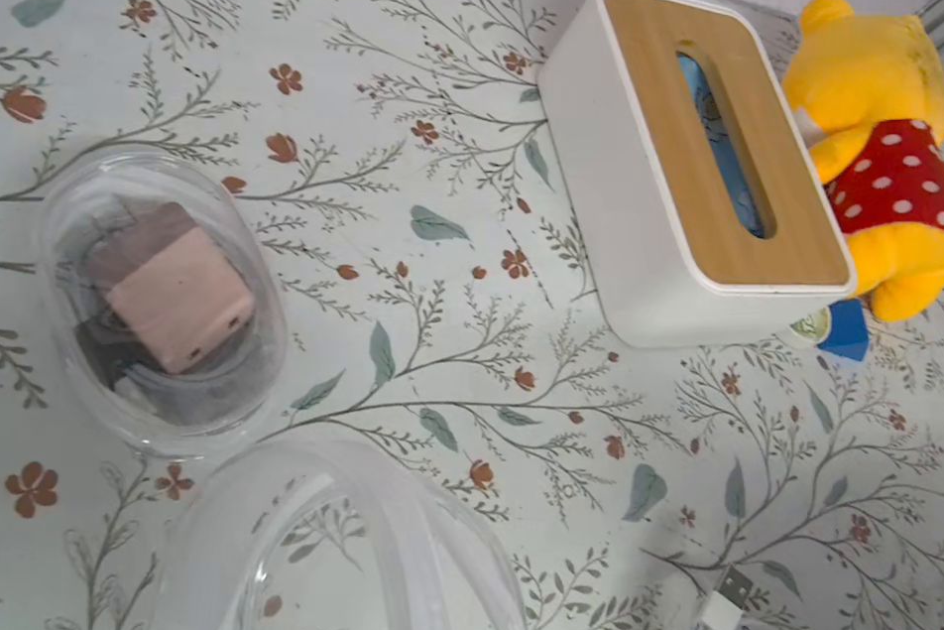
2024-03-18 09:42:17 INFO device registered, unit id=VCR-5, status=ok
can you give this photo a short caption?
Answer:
a tissue box, clear plastic containers and a yellow plush toy sit on a floral-patterned surface.
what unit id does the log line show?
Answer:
the unit id in the log is VCR-5.
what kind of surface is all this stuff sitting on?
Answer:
a white surface with a floral and leaf print
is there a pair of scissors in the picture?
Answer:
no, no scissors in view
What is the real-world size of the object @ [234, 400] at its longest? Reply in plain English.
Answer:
Based on the photo, the length of the object @ [234, 400] is estimated at 12.7 cm.
